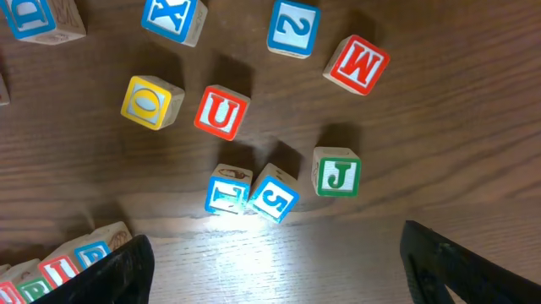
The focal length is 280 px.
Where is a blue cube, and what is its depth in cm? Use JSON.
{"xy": [173, 18], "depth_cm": 17.4}
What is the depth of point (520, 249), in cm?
24.4
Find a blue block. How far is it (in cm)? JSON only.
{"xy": [275, 198], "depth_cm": 20.5}
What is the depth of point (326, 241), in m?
0.248
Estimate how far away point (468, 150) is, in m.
0.222
